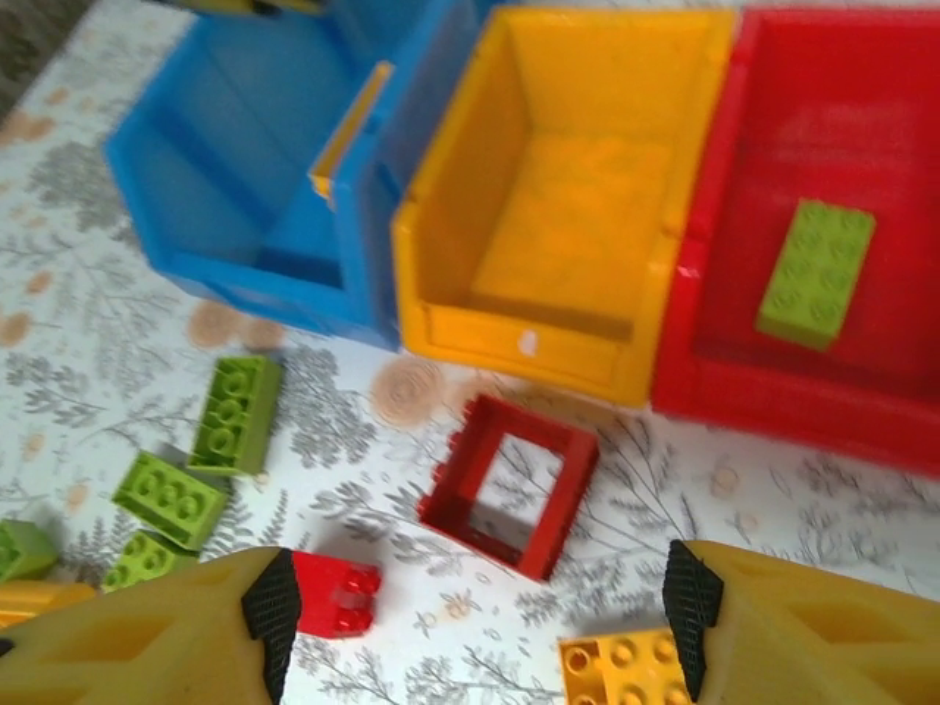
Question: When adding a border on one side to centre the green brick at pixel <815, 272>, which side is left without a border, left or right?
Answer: left

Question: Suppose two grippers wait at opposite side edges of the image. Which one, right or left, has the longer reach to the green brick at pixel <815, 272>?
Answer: left

